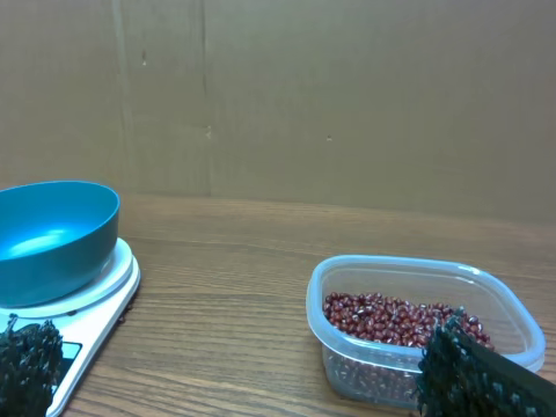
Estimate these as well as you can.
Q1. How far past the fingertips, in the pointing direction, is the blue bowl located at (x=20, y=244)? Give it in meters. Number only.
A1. 0.285

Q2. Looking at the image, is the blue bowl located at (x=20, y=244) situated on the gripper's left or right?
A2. left

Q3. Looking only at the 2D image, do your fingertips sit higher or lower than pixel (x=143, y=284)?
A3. lower

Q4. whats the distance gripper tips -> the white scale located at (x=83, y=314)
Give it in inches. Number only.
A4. 11.8

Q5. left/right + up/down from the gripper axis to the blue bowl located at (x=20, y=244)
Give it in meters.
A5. left by 0.250 / down by 0.139

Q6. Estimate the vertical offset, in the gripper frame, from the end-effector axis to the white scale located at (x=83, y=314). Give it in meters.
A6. down by 0.163

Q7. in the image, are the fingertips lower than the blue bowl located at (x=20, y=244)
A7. yes

